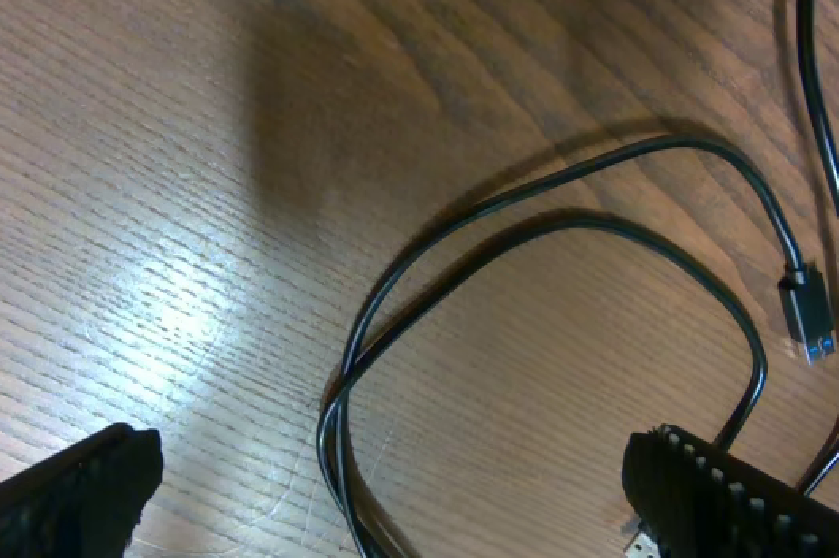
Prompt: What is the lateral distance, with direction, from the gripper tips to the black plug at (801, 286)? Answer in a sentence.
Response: Relative to the jaws, the side-to-side position of the black plug at (801, 286) is 161 millimetres to the right.

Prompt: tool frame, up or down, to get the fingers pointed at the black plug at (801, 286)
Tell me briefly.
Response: Go down.

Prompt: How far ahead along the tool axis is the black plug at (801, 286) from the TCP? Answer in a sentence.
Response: Only counting the approach direction, the black plug at (801, 286) is forward of the fingertip plane by 108 millimetres.

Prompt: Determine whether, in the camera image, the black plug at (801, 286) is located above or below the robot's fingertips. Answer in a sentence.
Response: In the camera image, the black plug at (801, 286) is above the robot's fingertips.

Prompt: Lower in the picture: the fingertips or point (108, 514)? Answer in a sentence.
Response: In the picture, point (108, 514) appears lower than the fingertips.

